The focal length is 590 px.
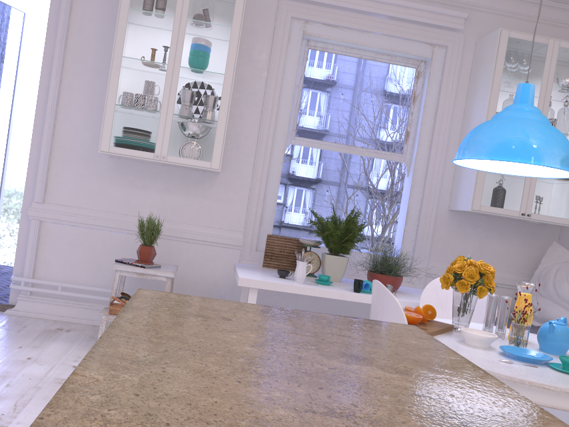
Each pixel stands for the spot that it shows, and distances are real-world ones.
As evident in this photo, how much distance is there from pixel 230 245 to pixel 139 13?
1.74 metres

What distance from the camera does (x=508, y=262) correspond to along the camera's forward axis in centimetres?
471

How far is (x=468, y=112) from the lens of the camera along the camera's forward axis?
14.9 ft

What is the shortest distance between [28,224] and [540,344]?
11.5ft

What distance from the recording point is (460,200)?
175 inches

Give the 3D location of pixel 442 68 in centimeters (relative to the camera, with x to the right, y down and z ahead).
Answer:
(123, -112, 463)

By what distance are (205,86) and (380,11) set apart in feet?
4.81

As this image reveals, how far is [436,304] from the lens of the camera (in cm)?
339

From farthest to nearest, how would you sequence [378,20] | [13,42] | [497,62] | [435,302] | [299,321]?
[13,42]
[378,20]
[497,62]
[435,302]
[299,321]

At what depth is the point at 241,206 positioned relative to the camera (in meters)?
4.44

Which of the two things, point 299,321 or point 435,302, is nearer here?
point 299,321

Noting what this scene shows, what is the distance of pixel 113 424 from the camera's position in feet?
1.86

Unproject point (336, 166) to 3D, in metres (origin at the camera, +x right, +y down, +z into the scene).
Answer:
(0.70, -0.63, 7.92)

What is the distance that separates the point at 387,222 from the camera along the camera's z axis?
6.37m

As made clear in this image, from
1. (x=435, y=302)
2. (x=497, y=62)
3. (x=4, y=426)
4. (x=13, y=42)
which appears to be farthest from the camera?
(x=13, y=42)

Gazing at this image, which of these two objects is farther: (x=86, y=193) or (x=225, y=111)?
(x=86, y=193)

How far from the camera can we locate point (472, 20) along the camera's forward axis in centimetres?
461

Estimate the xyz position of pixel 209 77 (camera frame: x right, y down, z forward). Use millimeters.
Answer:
(-506, -917, 3994)

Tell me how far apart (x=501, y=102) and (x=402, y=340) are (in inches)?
137

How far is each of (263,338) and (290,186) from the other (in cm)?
685

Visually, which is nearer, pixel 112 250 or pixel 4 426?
pixel 4 426

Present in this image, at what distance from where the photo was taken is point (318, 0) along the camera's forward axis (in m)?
4.37

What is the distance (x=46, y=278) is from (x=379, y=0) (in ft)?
10.5
